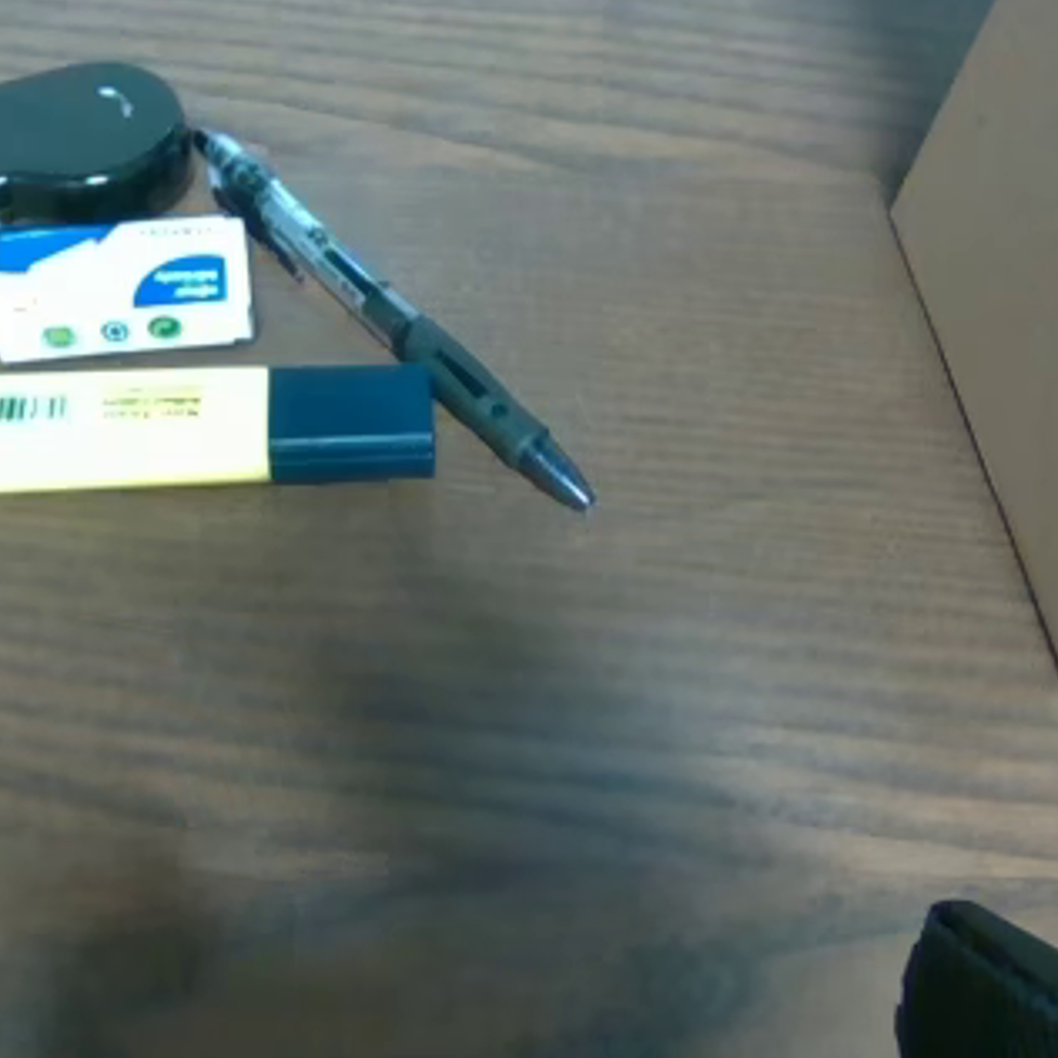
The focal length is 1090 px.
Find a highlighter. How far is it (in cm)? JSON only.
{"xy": [48, 433], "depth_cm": 21.5}
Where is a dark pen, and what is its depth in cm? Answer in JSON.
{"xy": [289, 225], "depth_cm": 25.5}
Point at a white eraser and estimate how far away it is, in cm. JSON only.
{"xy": [102, 289], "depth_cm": 23.3}
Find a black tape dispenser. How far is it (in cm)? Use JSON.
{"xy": [48, 148], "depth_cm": 25.3}
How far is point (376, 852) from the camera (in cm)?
18.9
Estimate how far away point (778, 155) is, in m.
0.286
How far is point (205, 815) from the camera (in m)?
0.191
